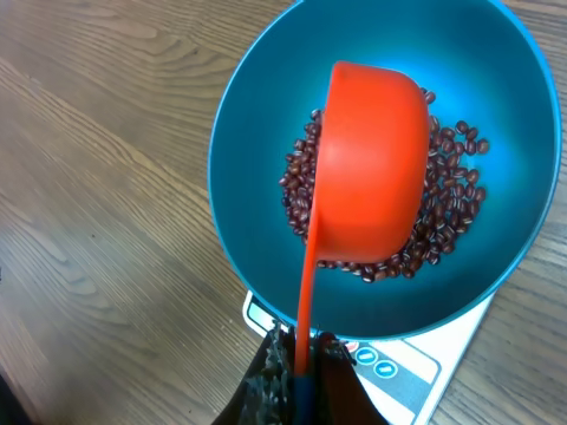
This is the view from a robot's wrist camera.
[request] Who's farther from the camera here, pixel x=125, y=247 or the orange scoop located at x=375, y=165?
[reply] Pixel x=125, y=247 sits farther back.
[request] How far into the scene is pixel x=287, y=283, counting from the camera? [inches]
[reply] About 8.2 inches from the camera.
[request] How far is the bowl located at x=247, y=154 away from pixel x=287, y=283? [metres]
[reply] Close to 0.081 metres.
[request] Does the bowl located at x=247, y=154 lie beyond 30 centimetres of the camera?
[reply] No
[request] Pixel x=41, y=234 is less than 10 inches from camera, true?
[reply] No
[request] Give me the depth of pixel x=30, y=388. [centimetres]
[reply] Looks like 50.1 centimetres.
